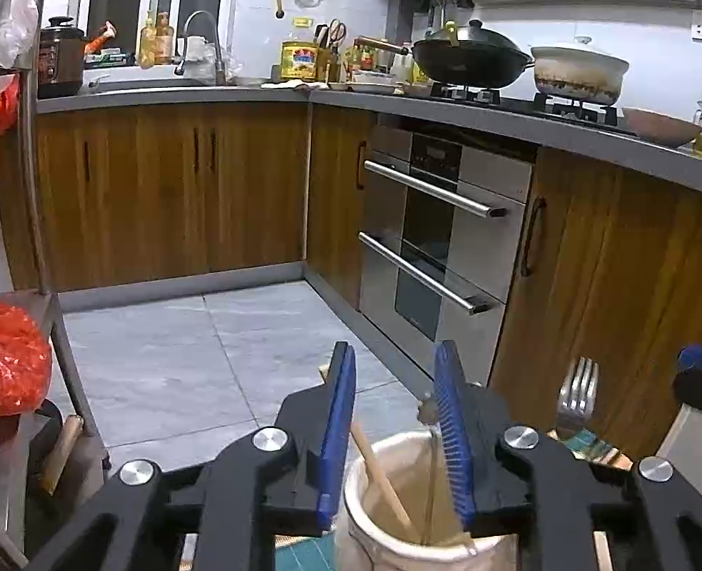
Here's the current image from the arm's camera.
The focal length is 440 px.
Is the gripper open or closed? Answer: It is open.
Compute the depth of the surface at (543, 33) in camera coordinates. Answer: Depth: 118.9 centimeters.
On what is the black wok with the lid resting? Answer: The black wok is resting on the gas stove.
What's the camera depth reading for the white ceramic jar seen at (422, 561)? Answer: 16.3 centimeters from the camera.
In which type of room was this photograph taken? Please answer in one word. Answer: Kitchen
